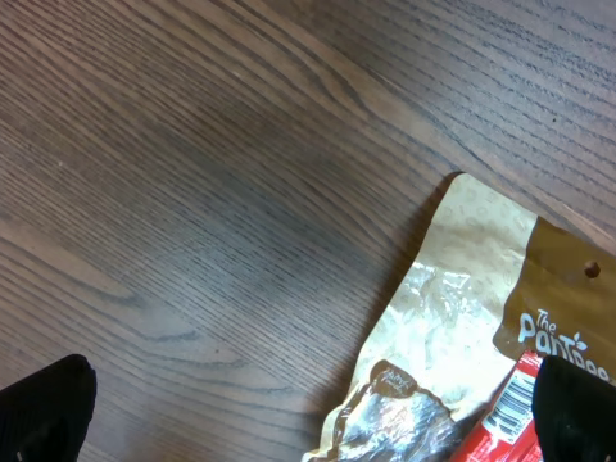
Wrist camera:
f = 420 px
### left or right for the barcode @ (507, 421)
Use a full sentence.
Relative to the gripper, the barcode @ (507, 421) is on the right.

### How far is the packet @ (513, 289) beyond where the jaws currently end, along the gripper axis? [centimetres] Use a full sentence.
The axial distance from the jaws to the packet @ (513, 289) is 9.0 centimetres.

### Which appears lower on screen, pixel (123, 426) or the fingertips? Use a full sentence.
In the camera image, pixel (123, 426) appears lower than the fingertips.

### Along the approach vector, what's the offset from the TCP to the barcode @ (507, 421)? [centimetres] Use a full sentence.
Along the gripper's pointing direction, the barcode @ (507, 421) lies ahead of the fingertips by 5.8 centimetres.

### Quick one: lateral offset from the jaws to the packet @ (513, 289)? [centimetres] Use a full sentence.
To line the gripper up with the packet @ (513, 289), it needs to move 9.5 centimetres to the right.

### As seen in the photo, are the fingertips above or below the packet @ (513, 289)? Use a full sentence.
In the photo, the fingertips are below the packet @ (513, 289).

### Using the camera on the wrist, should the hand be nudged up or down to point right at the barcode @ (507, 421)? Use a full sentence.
To aim directly at the barcode @ (507, 421), the end effector must shift, in its own camera frame, down.

